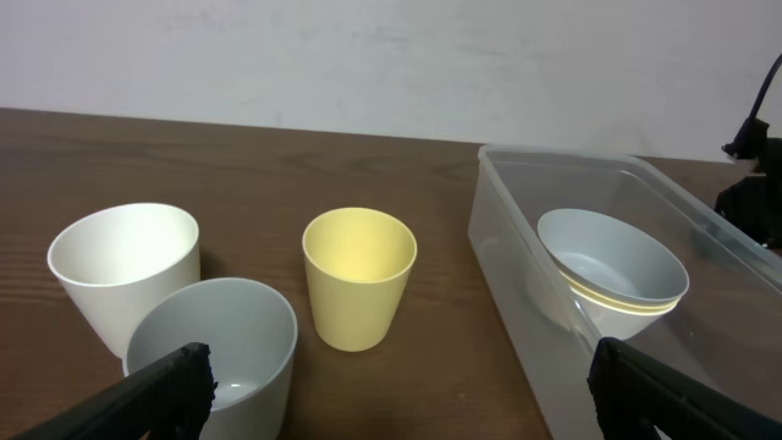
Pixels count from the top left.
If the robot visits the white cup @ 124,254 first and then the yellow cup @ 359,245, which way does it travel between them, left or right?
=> Right
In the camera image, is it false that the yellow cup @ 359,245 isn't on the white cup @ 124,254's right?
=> Yes
